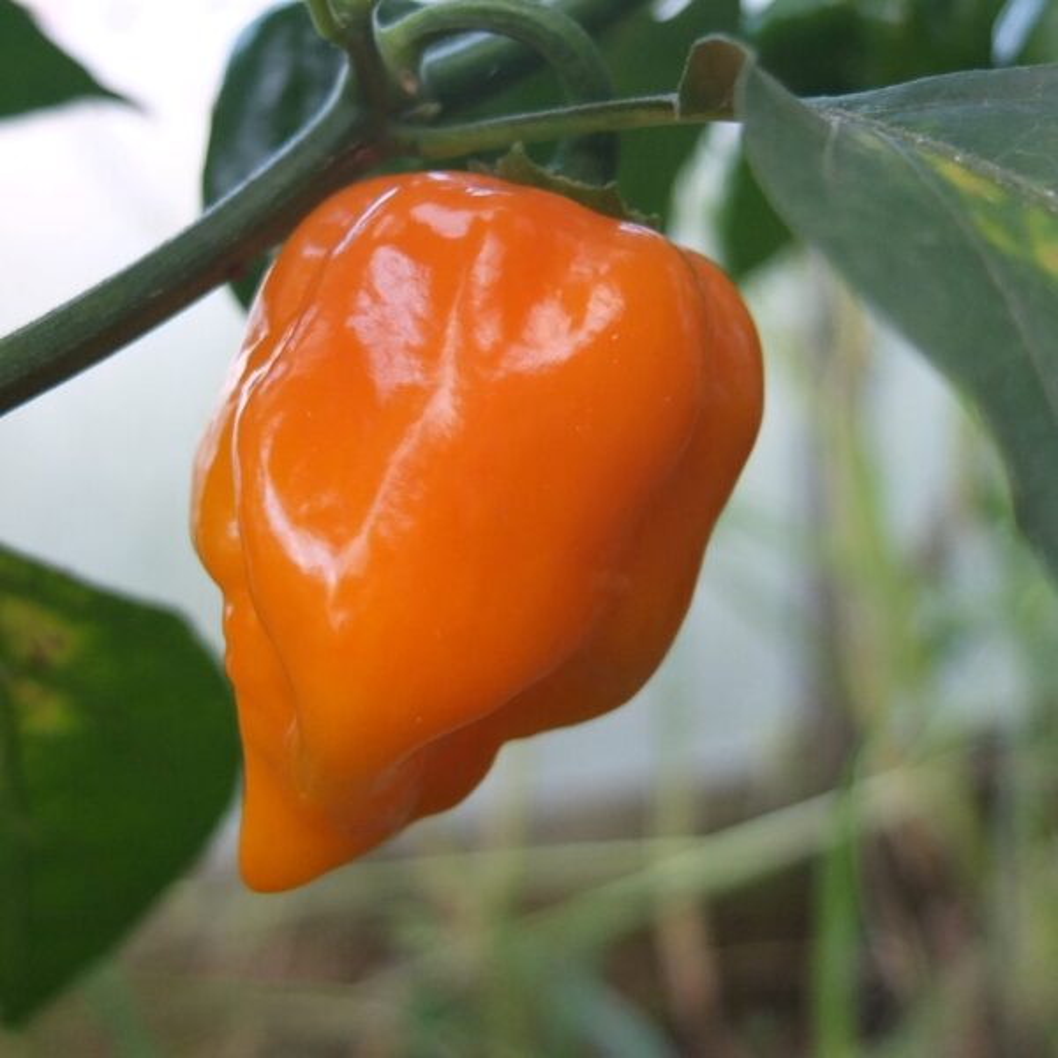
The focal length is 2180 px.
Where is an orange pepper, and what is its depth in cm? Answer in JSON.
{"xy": [457, 496], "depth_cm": 13.6}
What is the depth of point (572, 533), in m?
0.139
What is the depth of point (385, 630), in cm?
13.5
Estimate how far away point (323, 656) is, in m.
0.135
